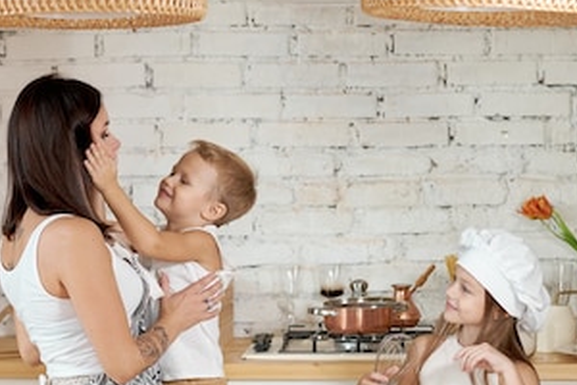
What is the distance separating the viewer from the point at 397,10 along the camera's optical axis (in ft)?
9.98

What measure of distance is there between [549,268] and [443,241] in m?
0.32

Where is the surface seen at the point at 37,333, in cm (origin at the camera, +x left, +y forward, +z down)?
(51, 317, 29)

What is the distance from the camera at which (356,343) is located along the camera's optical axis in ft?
13.9

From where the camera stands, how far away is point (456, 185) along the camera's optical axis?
471 cm

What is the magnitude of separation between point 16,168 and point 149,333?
44 centimetres

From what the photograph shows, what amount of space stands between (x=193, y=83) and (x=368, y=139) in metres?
0.56

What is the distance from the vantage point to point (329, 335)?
4.33m

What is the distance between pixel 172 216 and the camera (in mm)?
3715

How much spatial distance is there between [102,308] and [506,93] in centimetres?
204

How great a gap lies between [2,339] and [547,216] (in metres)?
1.64

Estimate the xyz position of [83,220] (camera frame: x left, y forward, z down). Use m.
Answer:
(0.41, 3.08, 0.06)

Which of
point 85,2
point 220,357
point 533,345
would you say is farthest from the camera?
point 533,345

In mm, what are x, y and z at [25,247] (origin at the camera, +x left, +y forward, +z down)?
(525, 3105, 110)

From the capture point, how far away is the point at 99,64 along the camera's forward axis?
4.75m

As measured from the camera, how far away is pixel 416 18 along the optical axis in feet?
10.3

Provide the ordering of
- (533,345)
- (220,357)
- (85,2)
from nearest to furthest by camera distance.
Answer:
(85,2), (220,357), (533,345)

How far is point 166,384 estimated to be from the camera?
3.45 m

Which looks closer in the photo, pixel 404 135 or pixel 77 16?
pixel 77 16

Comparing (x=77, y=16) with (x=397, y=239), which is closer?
(x=77, y=16)

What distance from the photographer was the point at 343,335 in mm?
4298

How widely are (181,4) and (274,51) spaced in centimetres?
186

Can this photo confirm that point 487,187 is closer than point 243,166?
No
